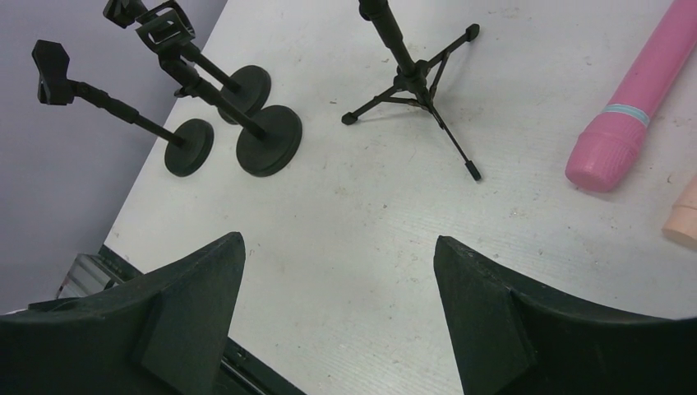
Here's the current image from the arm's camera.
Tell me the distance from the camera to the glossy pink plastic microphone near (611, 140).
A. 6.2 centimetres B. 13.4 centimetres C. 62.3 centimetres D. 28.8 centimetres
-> D. 28.8 centimetres
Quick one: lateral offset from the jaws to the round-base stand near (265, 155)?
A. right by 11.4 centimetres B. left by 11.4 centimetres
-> B. left by 11.4 centimetres
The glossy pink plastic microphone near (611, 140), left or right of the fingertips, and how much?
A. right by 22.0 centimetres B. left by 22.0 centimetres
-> A. right by 22.0 centimetres
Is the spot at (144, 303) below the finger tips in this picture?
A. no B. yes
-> B. yes
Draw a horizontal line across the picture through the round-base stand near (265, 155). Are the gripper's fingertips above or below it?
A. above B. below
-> B. below
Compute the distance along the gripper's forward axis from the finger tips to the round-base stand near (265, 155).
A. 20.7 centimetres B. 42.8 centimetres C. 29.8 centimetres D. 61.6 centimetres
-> C. 29.8 centimetres
